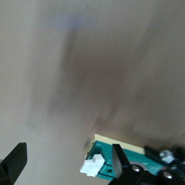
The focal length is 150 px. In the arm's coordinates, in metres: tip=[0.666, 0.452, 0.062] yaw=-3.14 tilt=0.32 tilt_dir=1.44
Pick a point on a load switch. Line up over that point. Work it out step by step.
Load switch: at (103, 151)
Spot straight below the gripper: (74, 115)
Error right in the image ≈ 0.042 m
Error up in the image ≈ -0.043 m
Image right, in the arm's axes = (cos(yaw), sin(yaw)) = (cos(-3.14), sin(-3.14)) = (-1.000, -0.002)
Image up, in the arm's axes = (-sin(yaw), cos(yaw)) = (0.002, -1.000)
Move = error right × image right + error up × image up = 0.042 × (-1.000, -0.002) + (-0.043) × (0.002, -1.000) = (-0.042, 0.043) m
Target = tip + move = (0.666, 0.452) + (-0.042, 0.043) = (0.624, 0.495) m
Length of the move = √((-0.042)² + 0.043²) = 0.060 m
Lined up before moving (within 0.02 m)? 0.060 ≥ 0.02, so no
